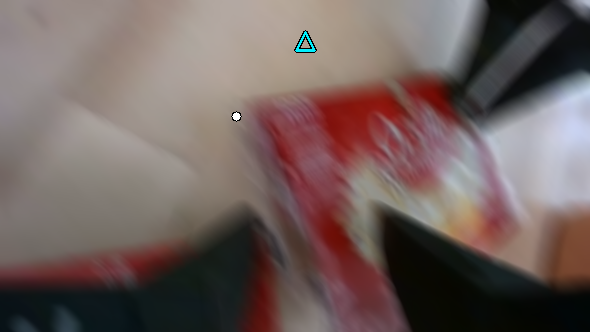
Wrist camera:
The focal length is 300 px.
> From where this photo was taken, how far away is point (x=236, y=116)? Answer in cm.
11.6 cm
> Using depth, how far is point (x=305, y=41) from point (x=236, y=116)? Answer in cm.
5.0 cm
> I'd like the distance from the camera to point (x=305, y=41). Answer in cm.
13.4 cm
